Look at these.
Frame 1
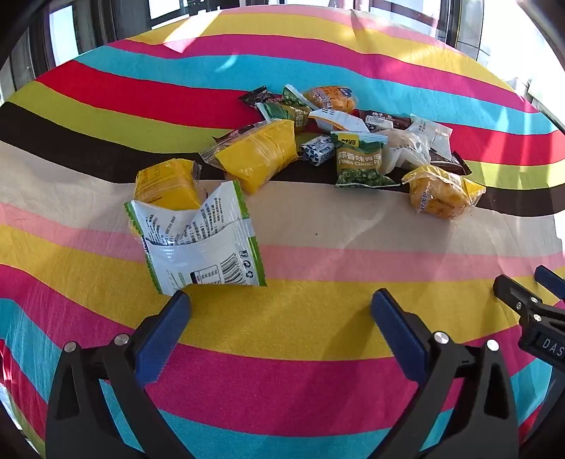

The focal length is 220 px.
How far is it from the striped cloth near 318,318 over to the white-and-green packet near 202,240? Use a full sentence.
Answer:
The real-world distance between the striped cloth near 318,318 and the white-and-green packet near 202,240 is approximately 7.1 centimeters.
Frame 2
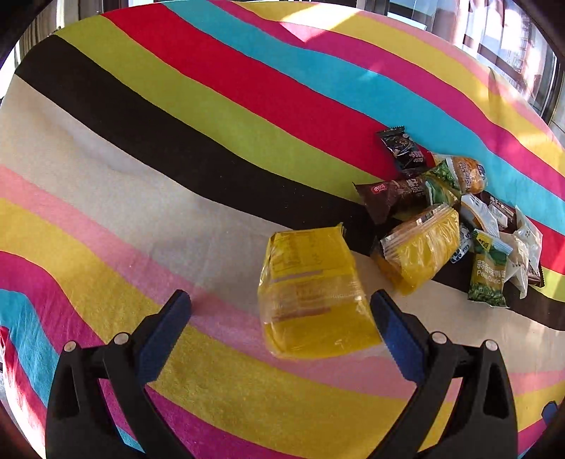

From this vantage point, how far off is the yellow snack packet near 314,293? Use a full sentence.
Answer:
The yellow snack packet near 314,293 sits 8.3 centimeters from the camera.
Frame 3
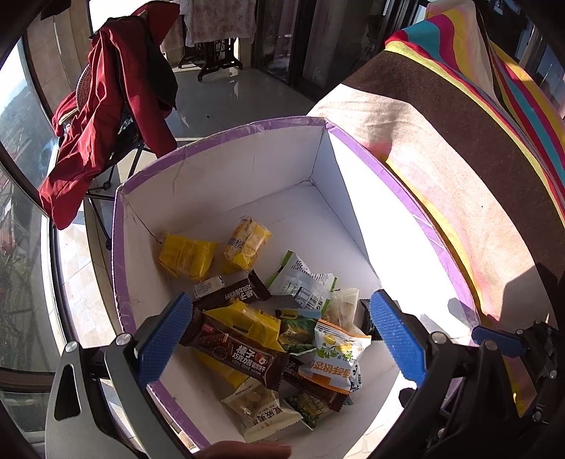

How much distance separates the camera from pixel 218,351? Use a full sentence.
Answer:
The distance from the camera to pixel 218,351 is 16.2 centimeters.
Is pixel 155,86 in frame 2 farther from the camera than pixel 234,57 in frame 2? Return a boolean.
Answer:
False
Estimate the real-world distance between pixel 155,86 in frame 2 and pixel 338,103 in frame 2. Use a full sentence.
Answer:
Pixel 338,103 in frame 2 lies at a distance from pixel 155,86 in frame 2 of about 17.4 centimeters.
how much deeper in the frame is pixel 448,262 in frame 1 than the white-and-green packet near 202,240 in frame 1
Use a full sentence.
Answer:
Relative to the white-and-green packet near 202,240 in frame 1, pixel 448,262 in frame 1 is further back by 3.0 centimeters.
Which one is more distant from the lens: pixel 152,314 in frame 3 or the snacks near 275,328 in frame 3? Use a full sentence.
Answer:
Checking pixel 152,314 in frame 3 against the snacks near 275,328 in frame 3, the farther from the camera turns out to be the snacks near 275,328 in frame 3.
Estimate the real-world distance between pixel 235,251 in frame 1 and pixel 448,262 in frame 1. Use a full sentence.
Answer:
The actual distance between pixel 235,251 in frame 1 and pixel 448,262 in frame 1 is close to 14.7 centimeters.
